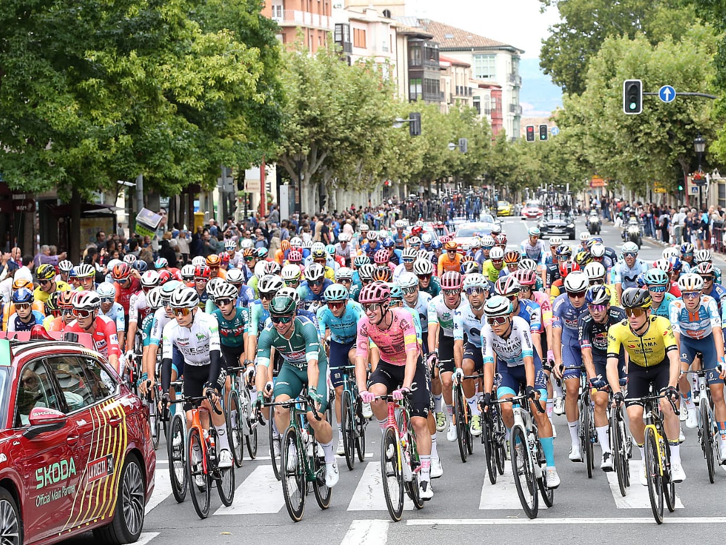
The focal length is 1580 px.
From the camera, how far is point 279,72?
6312 cm

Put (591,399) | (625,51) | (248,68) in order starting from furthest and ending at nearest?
(625,51) > (248,68) > (591,399)

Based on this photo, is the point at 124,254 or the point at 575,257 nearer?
the point at 575,257

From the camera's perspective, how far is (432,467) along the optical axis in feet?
45.6

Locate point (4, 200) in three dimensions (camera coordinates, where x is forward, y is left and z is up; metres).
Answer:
(47.73, 10.91, 2.20)

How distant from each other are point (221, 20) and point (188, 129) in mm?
10382

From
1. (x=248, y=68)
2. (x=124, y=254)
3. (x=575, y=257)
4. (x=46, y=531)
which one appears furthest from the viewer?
(x=248, y=68)

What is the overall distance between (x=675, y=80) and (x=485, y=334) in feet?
212

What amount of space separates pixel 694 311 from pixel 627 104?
104 ft

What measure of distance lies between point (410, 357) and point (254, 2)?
156 ft

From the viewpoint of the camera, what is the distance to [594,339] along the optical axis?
15.1 m

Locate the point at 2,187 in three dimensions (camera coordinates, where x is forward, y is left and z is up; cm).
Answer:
(4714, 1087, 256)

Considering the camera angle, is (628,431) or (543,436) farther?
(628,431)

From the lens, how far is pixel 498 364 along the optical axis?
45.9ft

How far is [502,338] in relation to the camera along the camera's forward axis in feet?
44.6

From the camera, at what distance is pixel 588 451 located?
1531 centimetres

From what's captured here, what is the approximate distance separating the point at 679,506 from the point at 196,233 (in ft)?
108

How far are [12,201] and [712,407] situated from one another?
34900mm

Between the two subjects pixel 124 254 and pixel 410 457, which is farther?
pixel 124 254

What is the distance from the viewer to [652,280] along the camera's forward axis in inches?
581

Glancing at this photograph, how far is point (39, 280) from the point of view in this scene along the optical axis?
20.5 meters

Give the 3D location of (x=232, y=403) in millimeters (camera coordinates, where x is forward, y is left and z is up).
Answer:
(16682, 1377, -1387)

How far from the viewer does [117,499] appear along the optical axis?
1172 centimetres
